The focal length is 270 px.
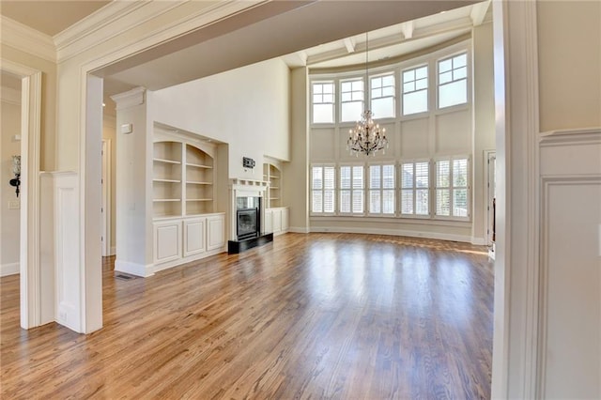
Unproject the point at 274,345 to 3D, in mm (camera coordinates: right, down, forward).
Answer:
(-219, 1230, 2279)

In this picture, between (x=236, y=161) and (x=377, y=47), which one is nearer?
(x=236, y=161)

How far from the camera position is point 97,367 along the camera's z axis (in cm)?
196

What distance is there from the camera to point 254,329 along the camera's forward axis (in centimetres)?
255

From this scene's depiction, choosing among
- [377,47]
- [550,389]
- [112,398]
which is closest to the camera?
[550,389]

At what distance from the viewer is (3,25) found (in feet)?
7.68

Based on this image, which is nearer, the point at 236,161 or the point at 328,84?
the point at 236,161

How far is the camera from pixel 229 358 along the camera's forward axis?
2.08 metres

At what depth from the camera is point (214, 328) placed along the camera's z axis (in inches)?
101

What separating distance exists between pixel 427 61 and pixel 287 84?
4.44 meters

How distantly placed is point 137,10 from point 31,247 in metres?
2.38

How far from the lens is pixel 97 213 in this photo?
2.57 meters

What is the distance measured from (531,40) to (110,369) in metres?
3.05

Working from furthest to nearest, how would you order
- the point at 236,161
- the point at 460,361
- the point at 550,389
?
the point at 236,161, the point at 460,361, the point at 550,389

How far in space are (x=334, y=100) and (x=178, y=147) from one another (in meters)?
5.99

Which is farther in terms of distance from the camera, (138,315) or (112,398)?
(138,315)

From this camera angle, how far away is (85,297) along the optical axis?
2.46 m

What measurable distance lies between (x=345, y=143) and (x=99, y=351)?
8.43 m

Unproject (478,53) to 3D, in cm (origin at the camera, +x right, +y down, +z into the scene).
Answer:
(458, -378, 693)

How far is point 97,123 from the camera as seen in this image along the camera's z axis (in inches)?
101

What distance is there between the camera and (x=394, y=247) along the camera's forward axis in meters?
6.62

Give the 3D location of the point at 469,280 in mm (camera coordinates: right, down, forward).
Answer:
(2544, 1212, 4059)

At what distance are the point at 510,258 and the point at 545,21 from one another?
36.5 inches
